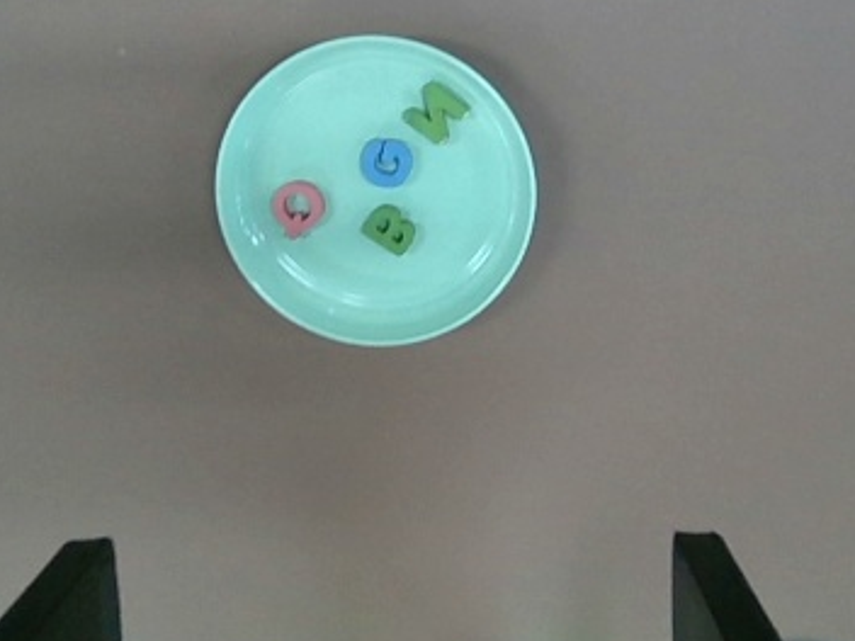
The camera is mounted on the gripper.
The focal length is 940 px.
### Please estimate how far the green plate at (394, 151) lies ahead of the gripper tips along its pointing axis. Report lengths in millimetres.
approx. 439 millimetres

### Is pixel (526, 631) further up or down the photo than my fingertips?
down

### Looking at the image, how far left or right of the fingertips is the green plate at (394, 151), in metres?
0.024 metres left

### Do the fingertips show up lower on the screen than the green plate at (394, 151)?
yes

